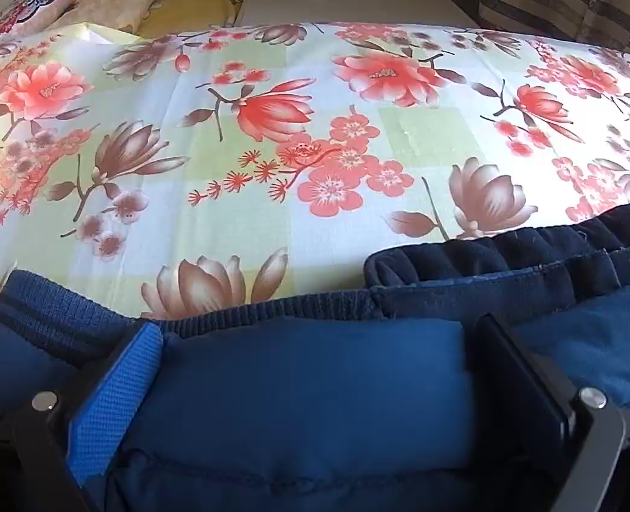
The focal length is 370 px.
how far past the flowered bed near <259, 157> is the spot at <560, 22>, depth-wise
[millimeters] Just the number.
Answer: 361
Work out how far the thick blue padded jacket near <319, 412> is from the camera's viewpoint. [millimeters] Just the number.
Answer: 94
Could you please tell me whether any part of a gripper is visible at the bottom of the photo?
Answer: Yes, gripper fingers are visible at the lower left and lower right.
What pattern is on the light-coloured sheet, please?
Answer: Red, pink and brown flowers
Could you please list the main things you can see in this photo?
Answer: A padded dark blue garment lies on a floral-printed sheet, with some other fabrics at the far edge and gripper fingers in the foreground.
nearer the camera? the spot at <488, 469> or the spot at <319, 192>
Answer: spot at <488, 469>
